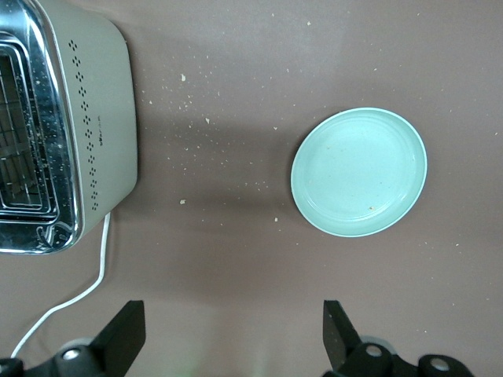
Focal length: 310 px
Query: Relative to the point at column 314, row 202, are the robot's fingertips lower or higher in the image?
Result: lower
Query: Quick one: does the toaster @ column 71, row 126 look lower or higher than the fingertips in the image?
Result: higher
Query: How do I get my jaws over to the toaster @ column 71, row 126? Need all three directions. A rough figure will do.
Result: left by 15 centimetres, up by 11 centimetres and forward by 12 centimetres
